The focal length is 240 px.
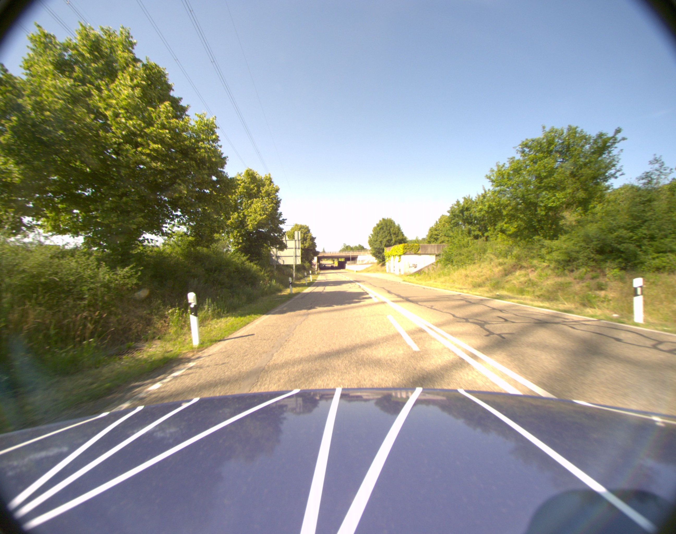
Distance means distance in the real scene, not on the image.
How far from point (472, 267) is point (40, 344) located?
2087cm

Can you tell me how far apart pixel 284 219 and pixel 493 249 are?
56.0 feet

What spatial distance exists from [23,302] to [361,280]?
71.2 ft

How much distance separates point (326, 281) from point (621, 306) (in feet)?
67.8

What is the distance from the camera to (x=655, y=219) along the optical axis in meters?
8.49

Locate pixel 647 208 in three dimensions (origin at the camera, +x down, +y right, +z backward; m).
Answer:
(-2.26, 11.36, -8.75)

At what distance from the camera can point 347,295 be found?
13.0 m

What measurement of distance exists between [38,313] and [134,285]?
2.11 m

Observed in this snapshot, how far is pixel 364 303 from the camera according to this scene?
33.7ft

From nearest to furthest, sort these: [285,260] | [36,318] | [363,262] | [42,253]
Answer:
1. [36,318]
2. [42,253]
3. [285,260]
4. [363,262]

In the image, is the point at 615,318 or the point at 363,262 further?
the point at 363,262

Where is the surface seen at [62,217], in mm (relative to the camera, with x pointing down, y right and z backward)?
(-1789, -9565, -8204)

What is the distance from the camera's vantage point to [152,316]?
23.2 ft

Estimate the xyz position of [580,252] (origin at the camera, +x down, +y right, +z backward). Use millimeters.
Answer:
(-749, 10578, -10393)

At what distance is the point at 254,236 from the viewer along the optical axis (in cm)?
1831

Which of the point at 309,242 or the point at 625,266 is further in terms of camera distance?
the point at 309,242

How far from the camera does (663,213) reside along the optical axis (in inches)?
383

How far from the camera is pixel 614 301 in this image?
797 cm

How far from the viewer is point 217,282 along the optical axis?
36.9 feet

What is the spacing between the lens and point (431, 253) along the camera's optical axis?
33.4m

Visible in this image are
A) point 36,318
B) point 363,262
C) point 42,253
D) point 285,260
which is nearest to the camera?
point 36,318

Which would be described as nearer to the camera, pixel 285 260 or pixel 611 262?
pixel 611 262

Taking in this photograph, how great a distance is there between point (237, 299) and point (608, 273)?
15.4 metres
